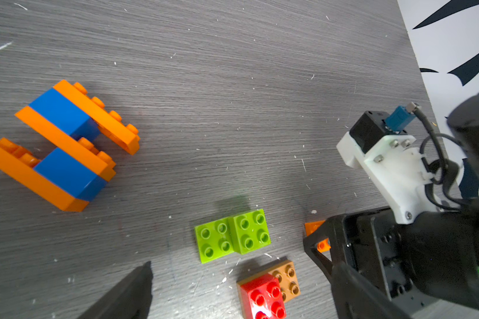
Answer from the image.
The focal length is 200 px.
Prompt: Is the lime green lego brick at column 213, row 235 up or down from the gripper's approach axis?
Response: down

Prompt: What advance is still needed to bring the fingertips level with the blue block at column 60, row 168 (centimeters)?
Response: about 5.8 cm

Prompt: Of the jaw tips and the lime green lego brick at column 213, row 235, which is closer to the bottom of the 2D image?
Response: the jaw tips

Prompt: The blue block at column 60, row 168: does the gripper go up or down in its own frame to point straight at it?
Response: up

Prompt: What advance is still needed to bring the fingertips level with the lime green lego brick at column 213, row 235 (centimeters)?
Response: about 7.4 cm

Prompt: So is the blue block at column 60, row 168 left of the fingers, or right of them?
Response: left

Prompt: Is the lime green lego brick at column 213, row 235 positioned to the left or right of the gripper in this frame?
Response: left

